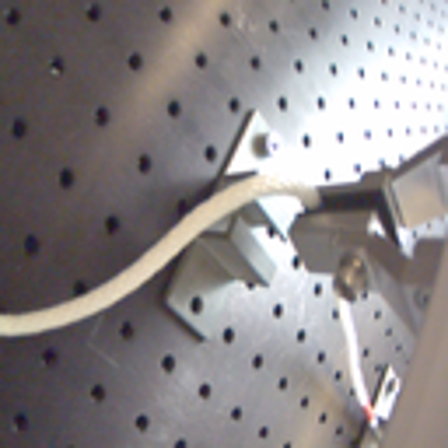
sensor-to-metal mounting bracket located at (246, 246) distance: 152 millimetres
